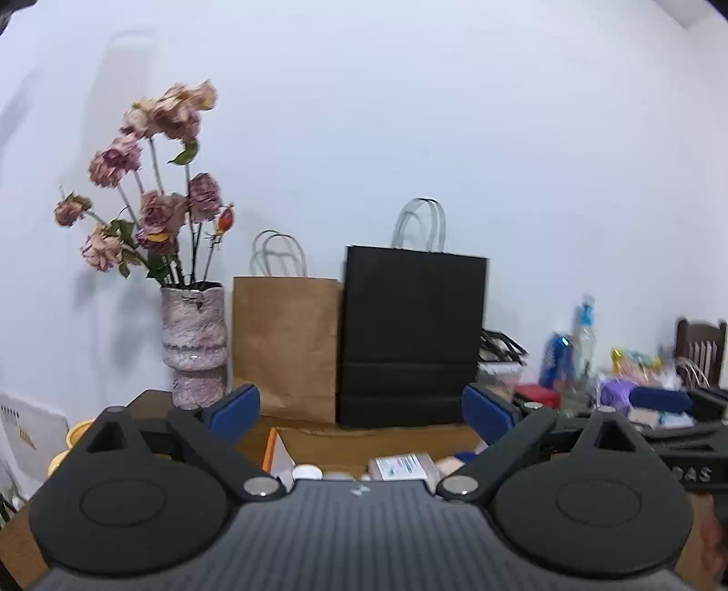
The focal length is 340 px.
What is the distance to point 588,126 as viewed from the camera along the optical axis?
2.225ft

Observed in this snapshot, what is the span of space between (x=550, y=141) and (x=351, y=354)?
69.1cm

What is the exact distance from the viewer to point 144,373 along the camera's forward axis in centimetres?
65.8

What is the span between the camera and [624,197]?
71.5 cm

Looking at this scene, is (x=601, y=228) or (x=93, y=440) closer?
(x=93, y=440)

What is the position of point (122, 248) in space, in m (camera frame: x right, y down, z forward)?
(-0.412, -0.093, 0.472)

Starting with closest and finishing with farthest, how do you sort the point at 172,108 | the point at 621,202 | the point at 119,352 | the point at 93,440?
the point at 93,440
the point at 172,108
the point at 119,352
the point at 621,202

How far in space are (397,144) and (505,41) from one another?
0.463 meters

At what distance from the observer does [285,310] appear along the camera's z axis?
0.616 metres

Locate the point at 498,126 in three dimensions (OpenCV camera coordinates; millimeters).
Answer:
(313, -406, 660)

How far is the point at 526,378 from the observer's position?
2.485ft

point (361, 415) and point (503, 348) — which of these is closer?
point (361, 415)

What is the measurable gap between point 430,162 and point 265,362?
0.521 m

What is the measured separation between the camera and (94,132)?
562mm

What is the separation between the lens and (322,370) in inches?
24.06

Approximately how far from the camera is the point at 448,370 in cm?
60.3

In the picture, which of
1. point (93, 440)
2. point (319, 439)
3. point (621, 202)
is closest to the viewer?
point (93, 440)

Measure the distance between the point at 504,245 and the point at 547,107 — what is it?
403 millimetres

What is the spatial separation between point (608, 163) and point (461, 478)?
1009 mm

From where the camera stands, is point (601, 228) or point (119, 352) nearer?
point (119, 352)

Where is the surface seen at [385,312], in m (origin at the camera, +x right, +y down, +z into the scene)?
(0.040, 0.015, 0.583)

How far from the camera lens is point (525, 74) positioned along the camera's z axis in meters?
0.645

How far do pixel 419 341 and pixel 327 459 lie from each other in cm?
26.0
